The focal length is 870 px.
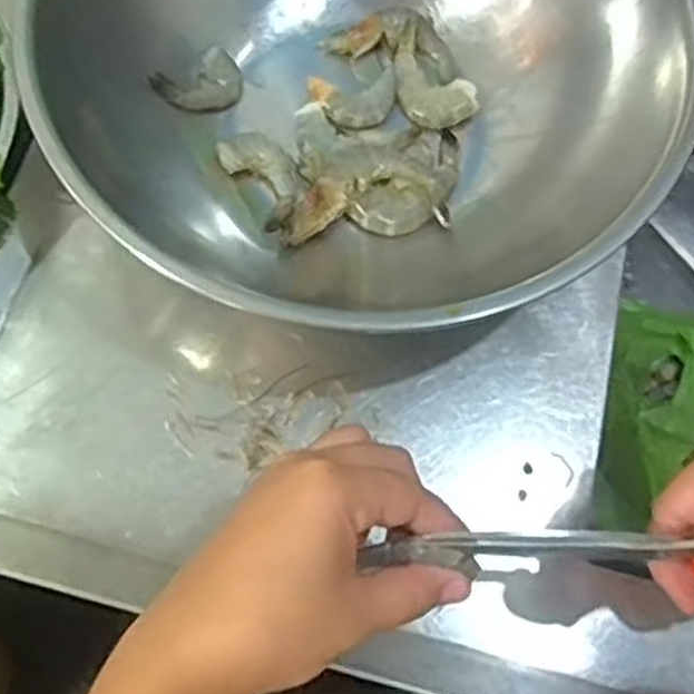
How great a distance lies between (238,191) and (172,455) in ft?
0.48

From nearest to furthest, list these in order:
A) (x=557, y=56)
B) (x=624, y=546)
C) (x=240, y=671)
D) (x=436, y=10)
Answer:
(x=240, y=671), (x=624, y=546), (x=557, y=56), (x=436, y=10)

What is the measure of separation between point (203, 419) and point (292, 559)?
6.30 inches

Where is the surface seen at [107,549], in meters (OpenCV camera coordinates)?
(-0.109, 0.091, 0.413)

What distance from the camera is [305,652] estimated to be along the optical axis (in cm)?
28.6

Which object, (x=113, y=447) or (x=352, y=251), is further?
(x=352, y=251)

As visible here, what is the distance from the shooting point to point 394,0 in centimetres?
51.6

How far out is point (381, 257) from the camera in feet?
1.56

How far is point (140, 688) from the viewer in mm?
274

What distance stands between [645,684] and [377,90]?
33.2 cm

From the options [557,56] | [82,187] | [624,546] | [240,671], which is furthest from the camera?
[557,56]

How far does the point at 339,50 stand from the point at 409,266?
13.8cm

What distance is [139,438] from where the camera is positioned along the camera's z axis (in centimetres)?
42.9

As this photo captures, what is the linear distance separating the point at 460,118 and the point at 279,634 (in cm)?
31.1

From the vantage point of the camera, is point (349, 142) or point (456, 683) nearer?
point (456, 683)

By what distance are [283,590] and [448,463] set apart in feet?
0.56

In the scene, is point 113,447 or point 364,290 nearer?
point 113,447

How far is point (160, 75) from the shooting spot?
1.524 feet

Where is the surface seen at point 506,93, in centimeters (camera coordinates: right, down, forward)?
(9.2, -14.7, 48.6)

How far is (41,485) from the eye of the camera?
0.42 m

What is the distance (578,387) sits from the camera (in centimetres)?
44.7

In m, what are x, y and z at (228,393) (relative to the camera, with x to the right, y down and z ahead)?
(-0.058, 0.022, 0.435)

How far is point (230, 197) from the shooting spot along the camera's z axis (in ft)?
1.51
